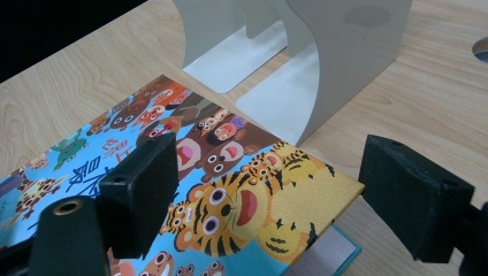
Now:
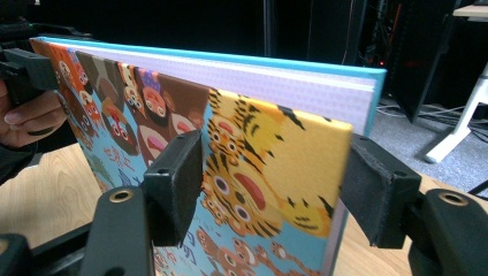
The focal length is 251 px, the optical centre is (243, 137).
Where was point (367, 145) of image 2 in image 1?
on the gripper
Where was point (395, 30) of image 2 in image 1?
out of view
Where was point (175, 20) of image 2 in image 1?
out of view
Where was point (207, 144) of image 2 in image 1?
moved
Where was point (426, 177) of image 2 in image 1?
out of view
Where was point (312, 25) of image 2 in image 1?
out of view
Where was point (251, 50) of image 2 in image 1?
out of view
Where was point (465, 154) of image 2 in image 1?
out of view
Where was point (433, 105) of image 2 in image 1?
out of view
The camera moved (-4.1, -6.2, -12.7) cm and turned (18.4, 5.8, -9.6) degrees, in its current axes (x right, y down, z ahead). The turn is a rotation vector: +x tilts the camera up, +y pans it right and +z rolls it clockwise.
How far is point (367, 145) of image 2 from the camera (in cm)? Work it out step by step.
Match in image 1: it moves with the camera, so can't triangulate
Depth by eye ≈ 7.7 cm
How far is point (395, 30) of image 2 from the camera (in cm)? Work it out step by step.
Match in image 1: out of view, so can't triangulate
Depth by eye ≈ 173.9 cm
